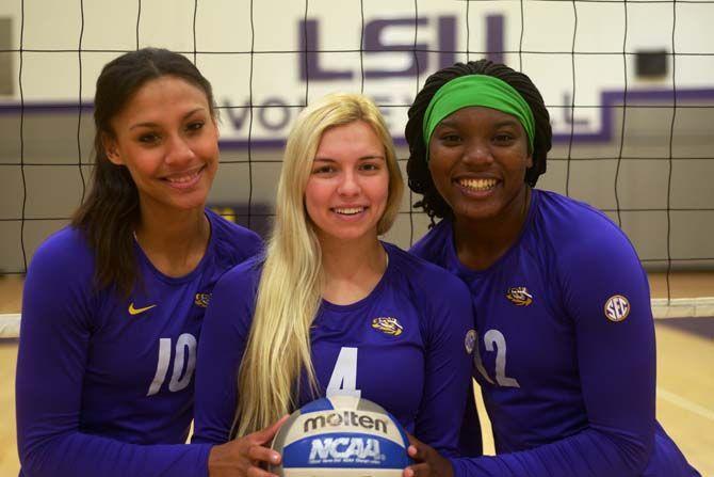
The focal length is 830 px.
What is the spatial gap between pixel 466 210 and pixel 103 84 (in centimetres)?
88

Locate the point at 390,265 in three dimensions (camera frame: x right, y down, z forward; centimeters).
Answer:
(8, 6, 198)

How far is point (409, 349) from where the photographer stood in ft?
6.10

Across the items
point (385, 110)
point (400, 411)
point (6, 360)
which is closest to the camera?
point (400, 411)

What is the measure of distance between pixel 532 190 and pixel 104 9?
563cm

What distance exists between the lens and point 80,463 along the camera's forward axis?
1.82 m

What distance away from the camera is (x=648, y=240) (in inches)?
300

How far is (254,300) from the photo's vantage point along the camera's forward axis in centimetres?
187

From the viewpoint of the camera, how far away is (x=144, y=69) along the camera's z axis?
1896 millimetres

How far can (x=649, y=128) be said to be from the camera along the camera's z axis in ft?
24.7

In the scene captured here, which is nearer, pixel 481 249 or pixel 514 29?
pixel 481 249

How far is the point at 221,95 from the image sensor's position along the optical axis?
704 centimetres

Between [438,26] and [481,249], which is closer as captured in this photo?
[481,249]

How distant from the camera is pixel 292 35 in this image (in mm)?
7023

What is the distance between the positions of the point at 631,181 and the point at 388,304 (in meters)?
6.22

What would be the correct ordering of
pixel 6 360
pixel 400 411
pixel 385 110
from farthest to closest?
pixel 385 110, pixel 6 360, pixel 400 411

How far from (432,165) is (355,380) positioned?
53 centimetres

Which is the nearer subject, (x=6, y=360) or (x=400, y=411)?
(x=400, y=411)

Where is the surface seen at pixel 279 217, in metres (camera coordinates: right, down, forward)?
(-0.18, -0.05, 1.93)

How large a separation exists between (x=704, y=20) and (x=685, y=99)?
0.71 meters

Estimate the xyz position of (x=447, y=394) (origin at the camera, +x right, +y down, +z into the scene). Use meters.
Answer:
(0.20, 0.35, 1.88)

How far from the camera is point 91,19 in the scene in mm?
6777

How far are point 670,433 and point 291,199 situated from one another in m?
2.68
